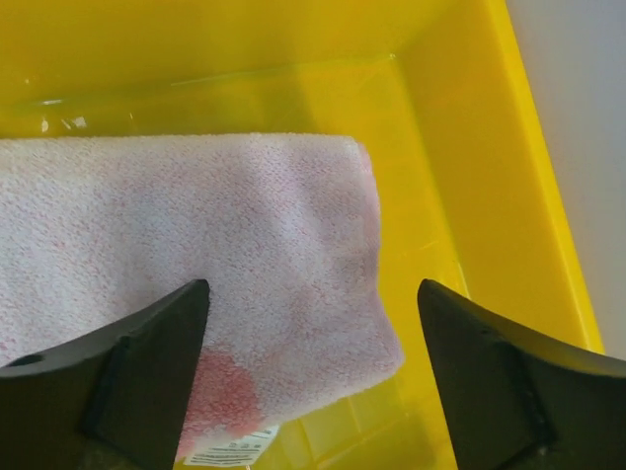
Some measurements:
please estimate depth for the spot at x=196, y=80
A) 0.060 m B) 0.167 m C) 0.100 m D) 0.036 m
Answer: B
distance from camera to the spot at x=263, y=266?
A) 0.153 m B) 0.316 m
Answer: A
Next, the distance between the spot at x=196, y=80 and the spot at x=237, y=224.
A) 0.044 m B) 0.161 m C) 0.068 m D) 0.105 m
Answer: C
For my depth test, please say which of the spot at x=30, y=238 and the spot at x=264, y=325 is the farther object.
A) the spot at x=30, y=238 B) the spot at x=264, y=325
Answer: B
Would you say the spot at x=599, y=216 or the spot at x=332, y=73 is farther from the camera?
A) the spot at x=332, y=73 B) the spot at x=599, y=216
Answer: A
Guess how far the spot at x=237, y=224 is from the lens.
A) 0.151 m B) 0.082 m C) 0.024 m D) 0.045 m
Answer: A
How far off is the spot at x=264, y=325 from the spot at x=599, y=216?
A) 0.299 m B) 0.079 m C) 0.040 m D) 0.153 m
Answer: D
